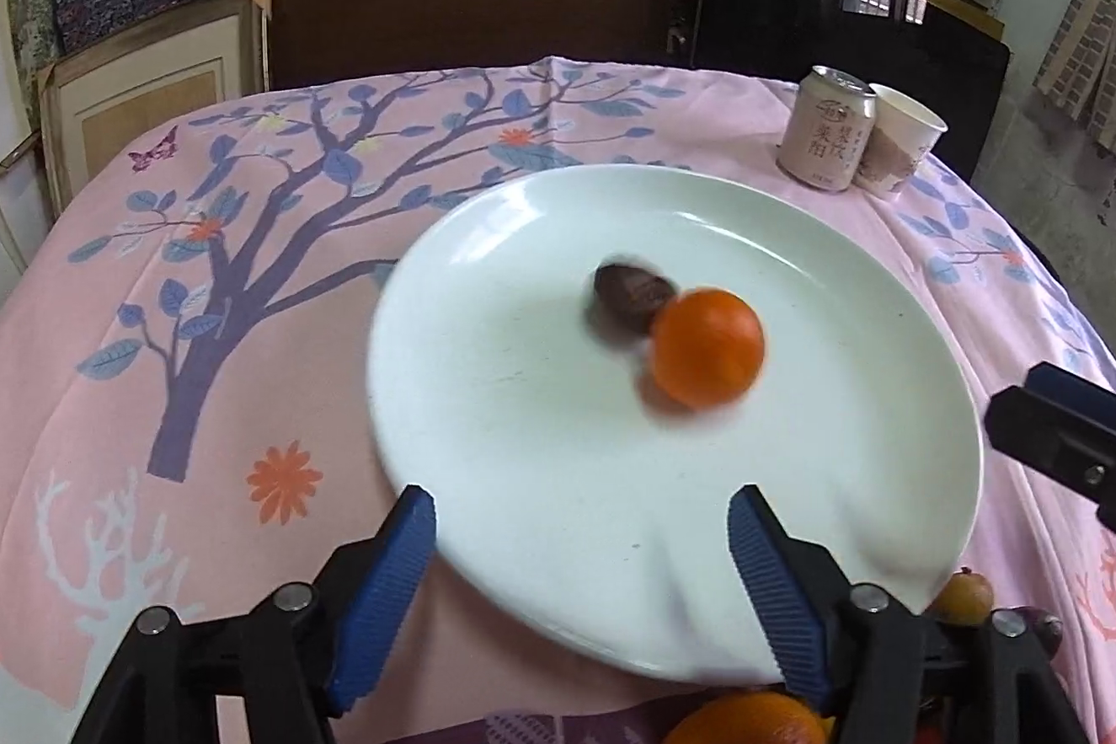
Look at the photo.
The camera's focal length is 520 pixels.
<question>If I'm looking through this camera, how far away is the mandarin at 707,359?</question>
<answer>About 17.9 centimeters</answer>
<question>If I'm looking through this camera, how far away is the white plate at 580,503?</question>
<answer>About 17.0 centimeters</answer>
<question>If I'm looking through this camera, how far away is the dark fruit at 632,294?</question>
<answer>About 20.4 centimeters</answer>
